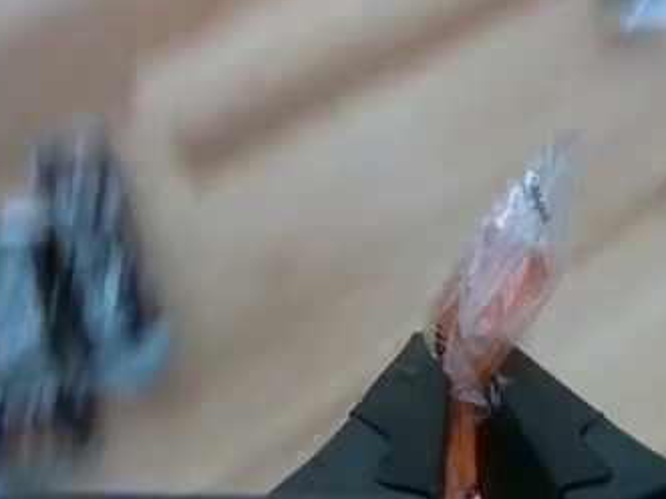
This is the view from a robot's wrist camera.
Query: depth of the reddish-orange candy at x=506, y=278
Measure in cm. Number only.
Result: 8.7
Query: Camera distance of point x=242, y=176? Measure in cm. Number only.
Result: 23.3
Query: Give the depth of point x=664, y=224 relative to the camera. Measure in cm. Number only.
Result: 25.7
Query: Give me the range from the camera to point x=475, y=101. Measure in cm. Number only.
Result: 24.8
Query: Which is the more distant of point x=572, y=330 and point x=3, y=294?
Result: point x=572, y=330
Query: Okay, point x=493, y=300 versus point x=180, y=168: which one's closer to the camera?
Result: point x=493, y=300
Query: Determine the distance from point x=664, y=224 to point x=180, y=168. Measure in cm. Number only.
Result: 19.2
